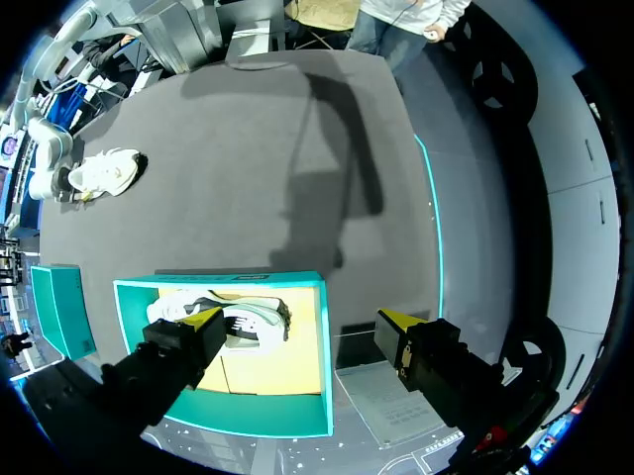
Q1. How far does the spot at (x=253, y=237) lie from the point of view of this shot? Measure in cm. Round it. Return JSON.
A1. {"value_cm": 40}

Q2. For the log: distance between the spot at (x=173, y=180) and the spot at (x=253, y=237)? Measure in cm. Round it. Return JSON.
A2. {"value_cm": 24}

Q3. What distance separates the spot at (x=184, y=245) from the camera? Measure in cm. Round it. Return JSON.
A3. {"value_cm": 39}

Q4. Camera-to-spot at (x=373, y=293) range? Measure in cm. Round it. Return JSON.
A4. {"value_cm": 41}

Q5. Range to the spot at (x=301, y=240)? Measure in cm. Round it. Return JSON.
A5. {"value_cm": 40}

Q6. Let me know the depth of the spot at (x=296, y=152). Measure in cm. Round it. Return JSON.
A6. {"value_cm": 41}

